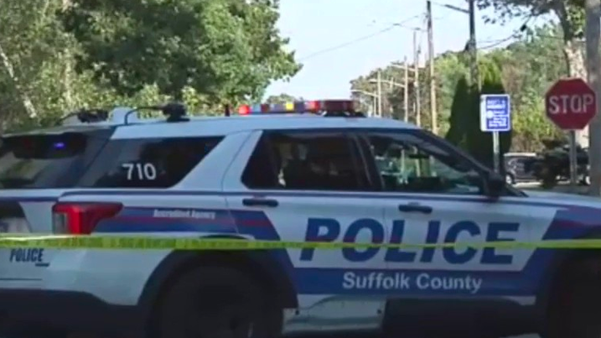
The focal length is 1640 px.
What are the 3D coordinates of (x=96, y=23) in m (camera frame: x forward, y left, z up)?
(43.38, 5.37, 3.82)

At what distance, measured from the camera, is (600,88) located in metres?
24.2

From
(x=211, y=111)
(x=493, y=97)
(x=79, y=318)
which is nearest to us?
(x=79, y=318)

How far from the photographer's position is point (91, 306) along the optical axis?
37.0ft

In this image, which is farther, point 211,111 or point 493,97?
point 211,111

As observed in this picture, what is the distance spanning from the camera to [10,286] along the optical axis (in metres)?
11.4

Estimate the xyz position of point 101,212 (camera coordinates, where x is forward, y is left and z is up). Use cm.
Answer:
(1132, 137, -30)

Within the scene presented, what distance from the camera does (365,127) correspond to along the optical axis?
12343 millimetres

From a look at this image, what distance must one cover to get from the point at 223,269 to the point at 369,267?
111 centimetres

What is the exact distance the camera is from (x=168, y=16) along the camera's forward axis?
42.5 m

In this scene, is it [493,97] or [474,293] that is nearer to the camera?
[474,293]

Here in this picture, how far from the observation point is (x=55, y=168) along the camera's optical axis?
1164 centimetres

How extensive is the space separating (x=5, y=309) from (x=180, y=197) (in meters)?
1.45

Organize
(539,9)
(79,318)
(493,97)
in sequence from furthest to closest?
(539,9) → (493,97) → (79,318)

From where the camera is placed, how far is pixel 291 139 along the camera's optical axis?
12.2 m

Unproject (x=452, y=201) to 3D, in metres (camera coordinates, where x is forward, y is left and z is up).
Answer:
(12.32, -1.14, -0.25)

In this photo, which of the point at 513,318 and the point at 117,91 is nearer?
the point at 513,318

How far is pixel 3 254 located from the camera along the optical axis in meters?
11.5

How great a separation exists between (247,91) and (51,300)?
34.4 m

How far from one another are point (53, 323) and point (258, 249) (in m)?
1.55

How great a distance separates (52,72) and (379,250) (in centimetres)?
2774

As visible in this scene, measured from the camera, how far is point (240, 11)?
51043 millimetres

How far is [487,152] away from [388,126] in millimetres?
35165
